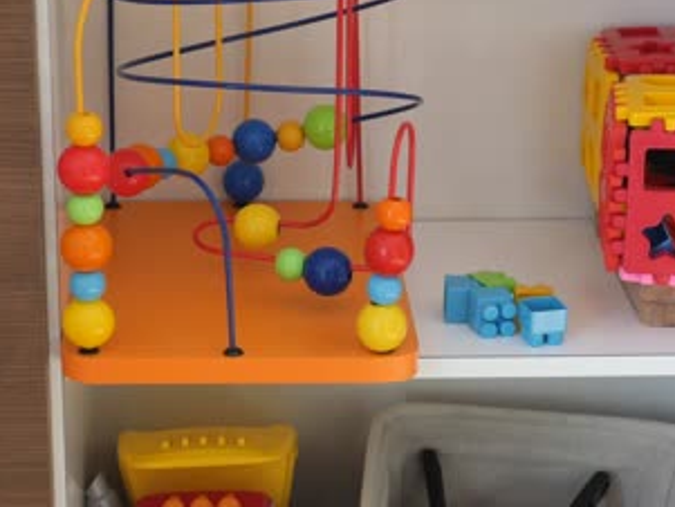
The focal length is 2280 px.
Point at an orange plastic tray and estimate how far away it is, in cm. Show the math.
Position in the image: (198, 310)
Edges: (63, 292), (413, 328)
Span in the image = sqrt((413 - 63)^2 + (328 - 292)^2) = 352 px
Actual span: about 27.2 cm
Distance from the camera = focal length * actual span / span in the image = 2280 * 27.2 / 352 = 176.2 cm
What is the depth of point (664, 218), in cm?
179.1
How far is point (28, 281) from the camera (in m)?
1.657
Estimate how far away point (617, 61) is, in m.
1.870
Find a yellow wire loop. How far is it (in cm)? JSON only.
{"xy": [173, 23], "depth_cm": 185.9}
